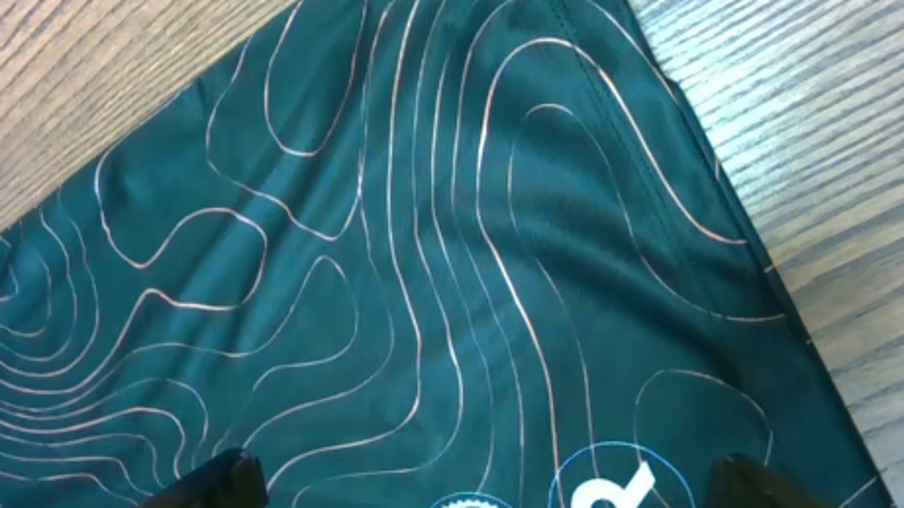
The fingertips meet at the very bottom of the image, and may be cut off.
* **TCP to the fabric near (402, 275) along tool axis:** 12.2 cm
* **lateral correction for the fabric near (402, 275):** left
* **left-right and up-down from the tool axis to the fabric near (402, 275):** left by 2.8 cm / down by 2.6 cm
